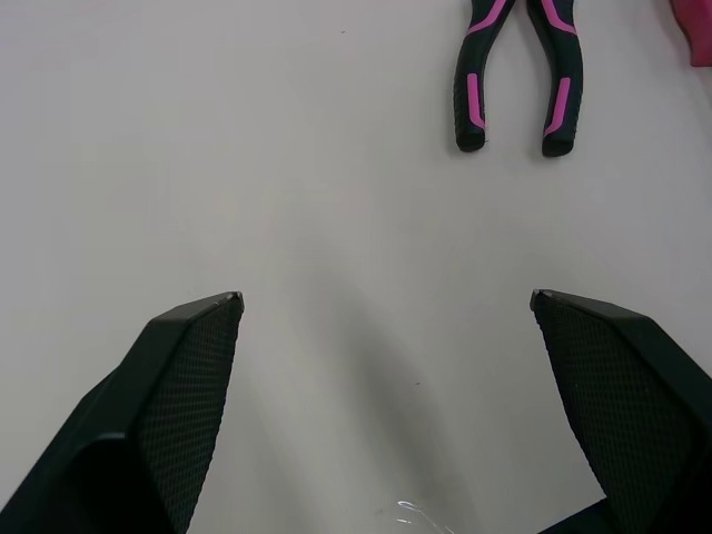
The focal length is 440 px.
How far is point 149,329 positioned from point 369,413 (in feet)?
0.354

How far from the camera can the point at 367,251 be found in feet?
0.599

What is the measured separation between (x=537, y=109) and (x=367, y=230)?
9.2cm

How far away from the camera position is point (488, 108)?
194 mm

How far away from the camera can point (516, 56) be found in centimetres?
20.2

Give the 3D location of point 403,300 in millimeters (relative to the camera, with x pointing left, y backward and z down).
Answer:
(-19, -174, 13)

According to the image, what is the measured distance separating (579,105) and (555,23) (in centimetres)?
4.3

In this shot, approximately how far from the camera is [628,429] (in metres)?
0.067

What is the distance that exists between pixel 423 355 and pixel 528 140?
102 millimetres

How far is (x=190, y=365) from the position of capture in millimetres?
71

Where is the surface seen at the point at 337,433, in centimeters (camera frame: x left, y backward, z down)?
(0.7, -16.1, 6.1)

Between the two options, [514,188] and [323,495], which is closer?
[323,495]

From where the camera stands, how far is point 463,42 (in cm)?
20.0

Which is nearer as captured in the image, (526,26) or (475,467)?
(475,467)

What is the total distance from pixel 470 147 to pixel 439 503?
0.453 ft

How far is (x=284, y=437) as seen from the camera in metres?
0.162

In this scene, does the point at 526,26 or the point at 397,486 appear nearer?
the point at 397,486

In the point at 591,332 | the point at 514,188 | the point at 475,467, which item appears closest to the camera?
the point at 591,332

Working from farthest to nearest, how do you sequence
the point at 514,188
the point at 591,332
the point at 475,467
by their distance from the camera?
the point at 514,188 > the point at 475,467 > the point at 591,332

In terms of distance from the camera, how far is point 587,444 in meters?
0.079

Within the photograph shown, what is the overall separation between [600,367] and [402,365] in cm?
9.7

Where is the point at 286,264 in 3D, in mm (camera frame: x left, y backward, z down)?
(29, -186, -1)

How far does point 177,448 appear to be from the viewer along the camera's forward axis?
0.216 ft
